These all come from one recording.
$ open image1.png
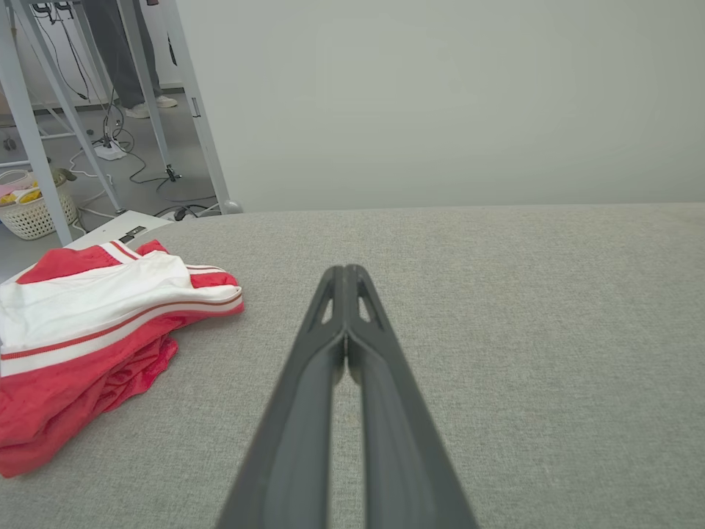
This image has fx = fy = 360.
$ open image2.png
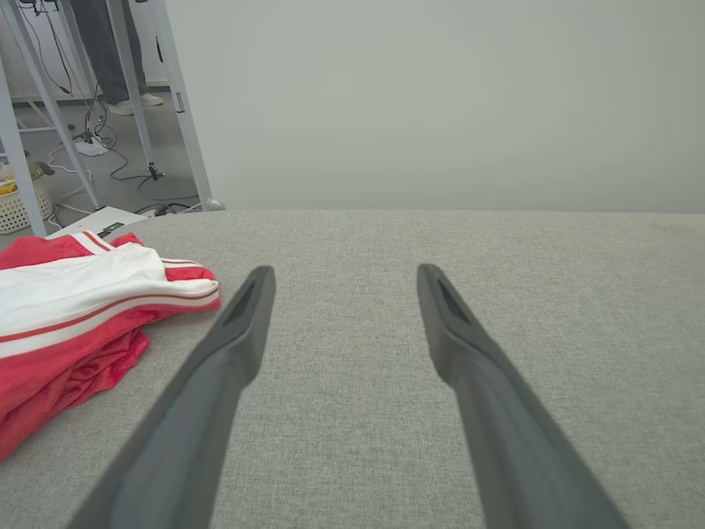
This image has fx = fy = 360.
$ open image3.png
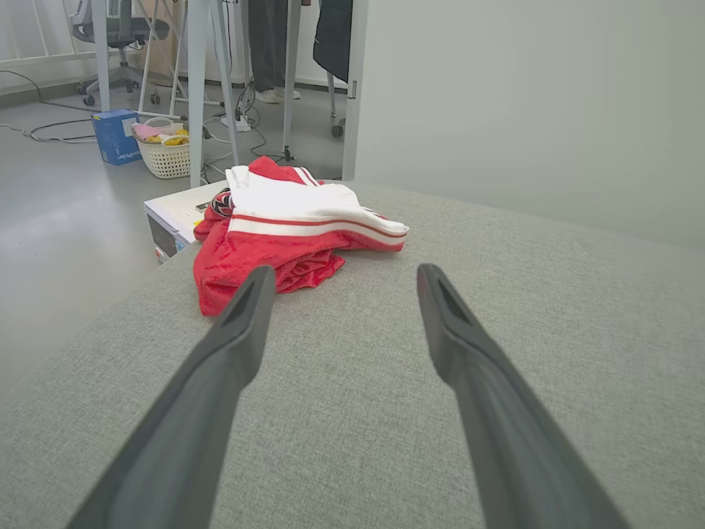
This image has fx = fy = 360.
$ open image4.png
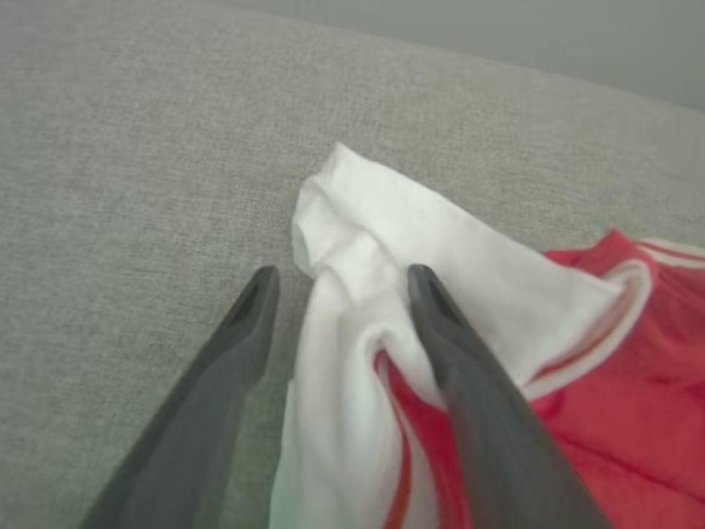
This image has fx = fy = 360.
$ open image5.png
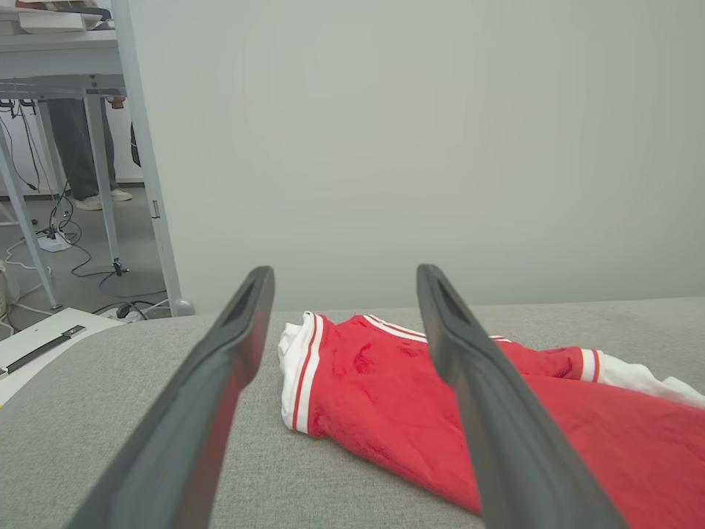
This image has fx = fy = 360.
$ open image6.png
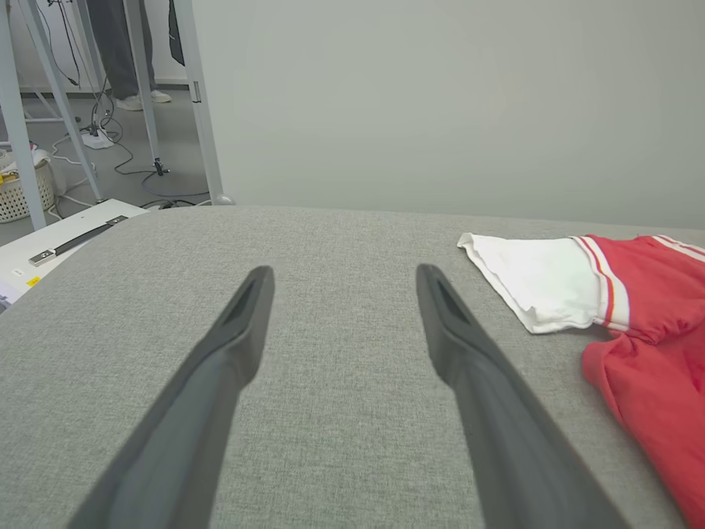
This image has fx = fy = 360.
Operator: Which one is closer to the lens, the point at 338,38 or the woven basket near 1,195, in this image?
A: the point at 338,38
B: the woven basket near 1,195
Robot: A
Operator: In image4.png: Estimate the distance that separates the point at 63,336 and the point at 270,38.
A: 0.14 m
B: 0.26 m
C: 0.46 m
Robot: A
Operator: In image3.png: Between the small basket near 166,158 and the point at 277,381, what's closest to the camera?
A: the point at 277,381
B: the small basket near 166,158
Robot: A
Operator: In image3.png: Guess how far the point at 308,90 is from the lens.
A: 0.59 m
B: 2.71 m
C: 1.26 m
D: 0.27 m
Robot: B
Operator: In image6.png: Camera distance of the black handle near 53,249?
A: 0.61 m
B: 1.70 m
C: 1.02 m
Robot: A
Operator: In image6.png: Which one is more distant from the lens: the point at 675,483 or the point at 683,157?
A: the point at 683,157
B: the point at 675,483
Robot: A
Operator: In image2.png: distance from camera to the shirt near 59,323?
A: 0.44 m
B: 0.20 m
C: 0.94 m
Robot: B
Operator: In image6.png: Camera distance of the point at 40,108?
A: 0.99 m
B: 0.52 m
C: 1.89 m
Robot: C
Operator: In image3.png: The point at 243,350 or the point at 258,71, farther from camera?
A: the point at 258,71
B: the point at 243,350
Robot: A
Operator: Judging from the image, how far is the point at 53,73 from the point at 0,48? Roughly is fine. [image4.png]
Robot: 0.03 m
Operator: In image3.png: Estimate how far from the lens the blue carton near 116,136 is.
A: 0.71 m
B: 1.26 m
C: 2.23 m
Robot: B
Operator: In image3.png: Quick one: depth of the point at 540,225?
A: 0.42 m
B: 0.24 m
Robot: A
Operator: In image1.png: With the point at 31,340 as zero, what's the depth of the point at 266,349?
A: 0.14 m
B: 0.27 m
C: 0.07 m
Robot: C
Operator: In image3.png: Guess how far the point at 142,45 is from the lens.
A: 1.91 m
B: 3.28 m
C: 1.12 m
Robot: A
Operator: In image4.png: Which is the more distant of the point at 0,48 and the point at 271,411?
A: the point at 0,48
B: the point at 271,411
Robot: A
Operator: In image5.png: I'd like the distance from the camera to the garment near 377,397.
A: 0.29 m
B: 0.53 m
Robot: A
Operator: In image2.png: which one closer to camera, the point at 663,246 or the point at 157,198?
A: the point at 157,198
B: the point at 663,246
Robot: B
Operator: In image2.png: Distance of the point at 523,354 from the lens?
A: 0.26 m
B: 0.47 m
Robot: A
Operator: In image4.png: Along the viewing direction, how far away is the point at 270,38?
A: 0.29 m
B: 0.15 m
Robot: B
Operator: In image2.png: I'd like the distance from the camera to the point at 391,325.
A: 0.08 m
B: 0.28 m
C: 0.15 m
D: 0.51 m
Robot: B
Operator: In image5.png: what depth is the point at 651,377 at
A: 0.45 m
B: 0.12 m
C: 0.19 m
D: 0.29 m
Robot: D
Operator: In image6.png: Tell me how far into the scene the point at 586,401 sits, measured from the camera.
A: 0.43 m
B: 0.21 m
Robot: B
